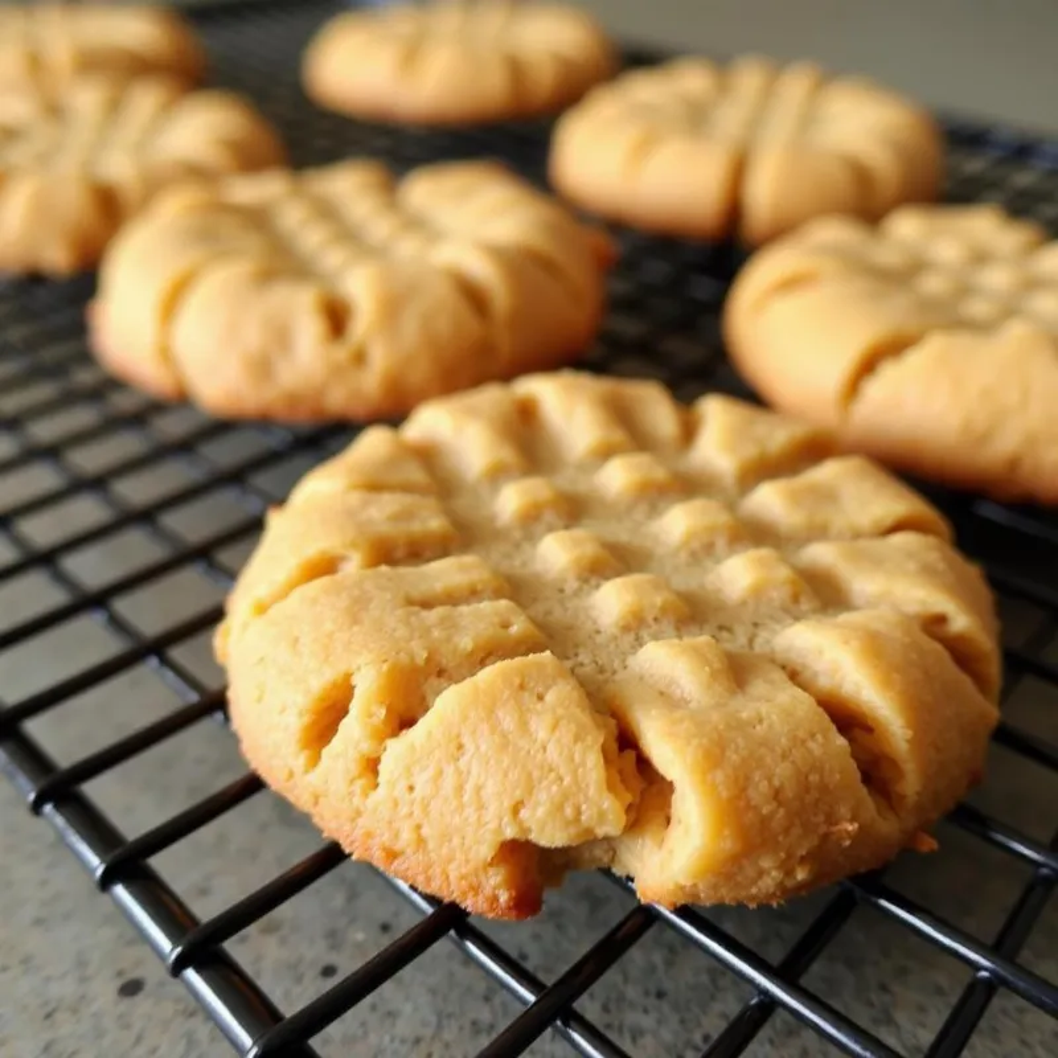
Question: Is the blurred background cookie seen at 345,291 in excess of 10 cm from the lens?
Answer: yes

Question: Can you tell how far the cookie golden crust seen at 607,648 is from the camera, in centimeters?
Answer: 15.8 cm

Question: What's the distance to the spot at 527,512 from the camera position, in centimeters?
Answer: 17.2 cm

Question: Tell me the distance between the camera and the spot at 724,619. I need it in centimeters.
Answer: 16.2 cm

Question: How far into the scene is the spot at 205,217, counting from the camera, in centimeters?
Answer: 22.3 cm

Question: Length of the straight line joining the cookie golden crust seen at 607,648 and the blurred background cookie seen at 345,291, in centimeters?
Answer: 7.0 cm

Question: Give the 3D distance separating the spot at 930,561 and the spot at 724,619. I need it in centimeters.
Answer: 2.2 cm

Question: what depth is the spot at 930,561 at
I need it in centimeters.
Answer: 17.0 cm

